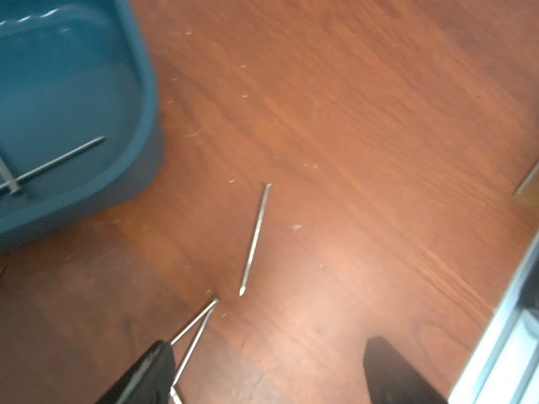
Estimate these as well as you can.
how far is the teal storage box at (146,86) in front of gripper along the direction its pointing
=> 71 millimetres
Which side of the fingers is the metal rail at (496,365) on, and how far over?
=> right: 172 millimetres
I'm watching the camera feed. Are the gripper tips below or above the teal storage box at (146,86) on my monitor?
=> below
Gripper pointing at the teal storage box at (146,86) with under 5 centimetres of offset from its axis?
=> no
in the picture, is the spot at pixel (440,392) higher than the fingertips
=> no
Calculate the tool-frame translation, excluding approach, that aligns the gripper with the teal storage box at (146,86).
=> left: 60 millimetres, up: 78 millimetres
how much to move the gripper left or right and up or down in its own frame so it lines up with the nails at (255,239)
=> left: 12 millimetres, down: 20 millimetres
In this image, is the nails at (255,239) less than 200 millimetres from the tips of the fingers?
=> yes
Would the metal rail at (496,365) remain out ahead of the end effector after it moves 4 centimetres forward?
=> yes
